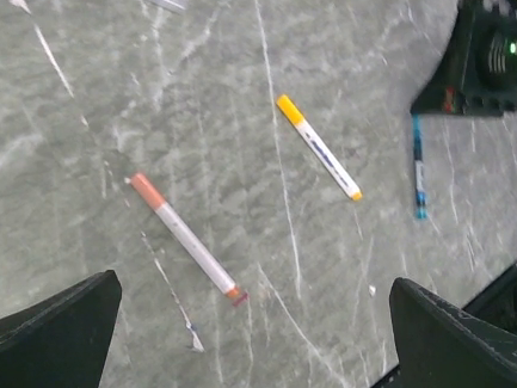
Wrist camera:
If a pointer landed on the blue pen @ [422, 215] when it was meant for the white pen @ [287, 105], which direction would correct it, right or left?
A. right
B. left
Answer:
B
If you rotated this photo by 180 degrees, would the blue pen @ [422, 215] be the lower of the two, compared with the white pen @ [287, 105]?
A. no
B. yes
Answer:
A
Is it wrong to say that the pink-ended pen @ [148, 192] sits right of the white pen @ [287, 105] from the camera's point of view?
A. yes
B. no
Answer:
A
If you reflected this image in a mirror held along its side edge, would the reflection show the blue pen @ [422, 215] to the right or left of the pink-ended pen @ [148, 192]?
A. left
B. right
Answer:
A
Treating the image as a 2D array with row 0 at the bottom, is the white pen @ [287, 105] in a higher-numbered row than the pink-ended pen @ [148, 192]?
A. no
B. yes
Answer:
B
